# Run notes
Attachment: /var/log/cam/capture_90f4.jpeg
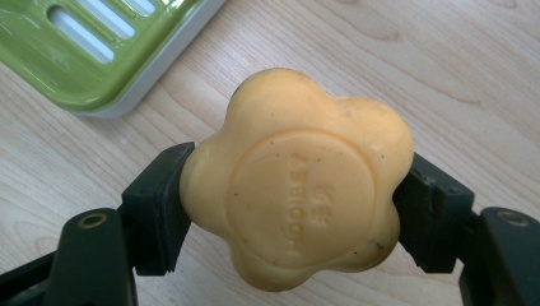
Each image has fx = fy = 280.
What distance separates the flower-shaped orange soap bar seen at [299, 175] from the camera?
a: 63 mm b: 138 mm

a

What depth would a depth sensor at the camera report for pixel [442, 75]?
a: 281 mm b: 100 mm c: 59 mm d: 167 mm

d

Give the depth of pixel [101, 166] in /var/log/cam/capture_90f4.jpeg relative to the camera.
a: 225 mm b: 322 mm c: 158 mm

c

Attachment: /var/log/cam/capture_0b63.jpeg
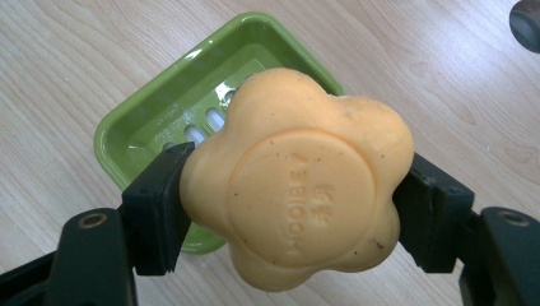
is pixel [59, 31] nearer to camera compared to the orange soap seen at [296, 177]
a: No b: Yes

a

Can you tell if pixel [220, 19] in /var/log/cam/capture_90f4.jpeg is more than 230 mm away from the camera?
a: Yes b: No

b

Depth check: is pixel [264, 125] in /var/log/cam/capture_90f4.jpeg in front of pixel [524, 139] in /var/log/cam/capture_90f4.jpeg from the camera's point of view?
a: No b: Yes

b

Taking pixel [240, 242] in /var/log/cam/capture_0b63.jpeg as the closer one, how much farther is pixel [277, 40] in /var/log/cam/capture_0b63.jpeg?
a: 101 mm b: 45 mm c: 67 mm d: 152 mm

a

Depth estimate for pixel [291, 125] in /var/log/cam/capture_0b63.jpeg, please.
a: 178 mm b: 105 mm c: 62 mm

c

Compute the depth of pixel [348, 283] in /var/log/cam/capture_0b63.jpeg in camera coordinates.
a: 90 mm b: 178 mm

b

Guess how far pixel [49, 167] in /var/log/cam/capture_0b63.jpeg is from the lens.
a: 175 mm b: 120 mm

a

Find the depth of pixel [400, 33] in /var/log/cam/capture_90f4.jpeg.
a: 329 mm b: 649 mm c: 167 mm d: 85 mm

c

